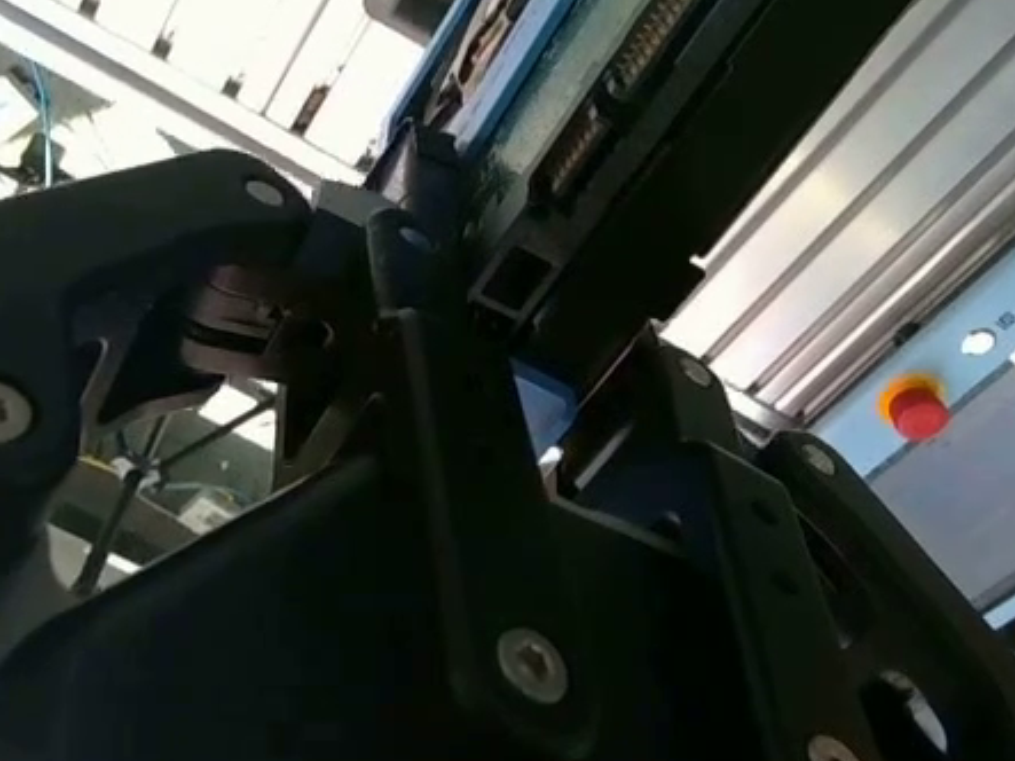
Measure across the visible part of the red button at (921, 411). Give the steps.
True span: about 2.9 cm
Edge pixels: (894, 426), (943, 401)
Apparent span = sqrt((943 - 894)^2 + (426 - 401)^2) = 55 px
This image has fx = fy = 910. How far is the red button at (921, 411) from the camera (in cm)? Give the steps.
Distance from the camera = focal length * true span / apparent span = 910 * 2.9 / 55 = 48.0 cm
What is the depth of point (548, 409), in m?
0.126
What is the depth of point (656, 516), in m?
0.104
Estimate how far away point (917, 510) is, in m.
0.575
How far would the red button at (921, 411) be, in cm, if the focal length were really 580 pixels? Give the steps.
Distance from the camera = focal length * true span / apparent span = 580 * 2.9 / 55 = 30.6 cm
